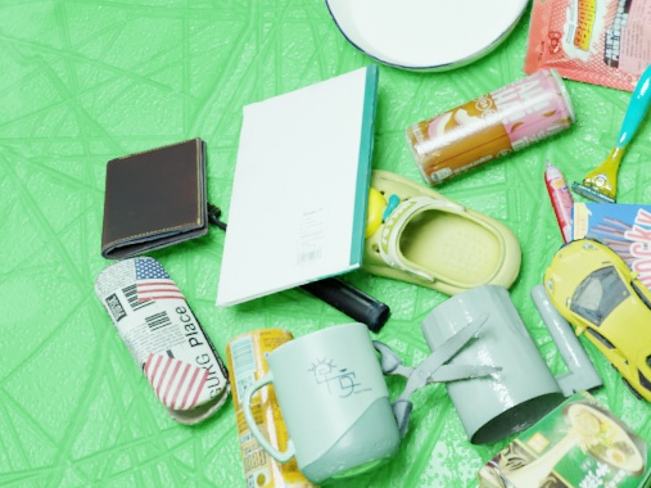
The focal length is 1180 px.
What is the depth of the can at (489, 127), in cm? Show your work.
Opposite edges: (414, 158), (568, 94)
Actual span ≈ 14.8 cm
Span in pixels = √((568 - 414)² + (158 - 94)²) = 167 px
Distance = focal length · actual span / span in pixels = 1180 · 14.8 / 167 = 104.6 cm
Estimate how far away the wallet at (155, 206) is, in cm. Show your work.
Opposite edges: (200, 139), (102, 255)
Actual span ≈ 13.9 cm
Span in pixels = √((200 - 102)² + (255 - 139)²) = 152 px
Distance = focal length · actual span / span in pixels = 1180 · 13.9 / 152 = 107.9 cm
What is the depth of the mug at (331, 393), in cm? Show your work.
Opposite edges: (306, 334), (347, 477)
Actual span ≈ 11.7 cm
Span in pixels = √((347 - 306)² + (477 - 334)²) = 149 px
Distance = focal length · actual span / span in pixels = 1180 · 11.7 / 149 = 92.7 cm
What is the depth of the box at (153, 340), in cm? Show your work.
Opposite edges: (119, 260), (210, 416)
Actual span ≈ 15.4 cm
Span in pixels = √((210 - 119)² + (416 - 260)²) = 181 px
Distance = focal length · actual span / span in pixels = 1180 · 15.4 / 181 = 100.4 cm
